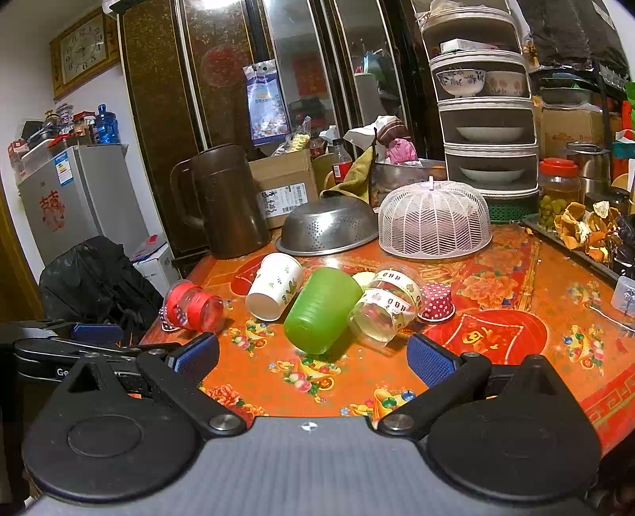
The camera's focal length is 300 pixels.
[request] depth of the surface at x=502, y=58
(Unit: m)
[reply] 0.372 m
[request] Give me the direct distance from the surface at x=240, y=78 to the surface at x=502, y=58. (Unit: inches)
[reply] 39.8 in
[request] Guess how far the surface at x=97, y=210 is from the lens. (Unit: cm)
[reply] 115.3 cm
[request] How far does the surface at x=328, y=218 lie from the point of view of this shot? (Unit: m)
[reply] 0.597 m
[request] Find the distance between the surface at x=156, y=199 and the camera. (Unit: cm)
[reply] 119.4 cm
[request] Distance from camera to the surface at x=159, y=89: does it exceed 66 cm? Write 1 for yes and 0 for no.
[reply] 1
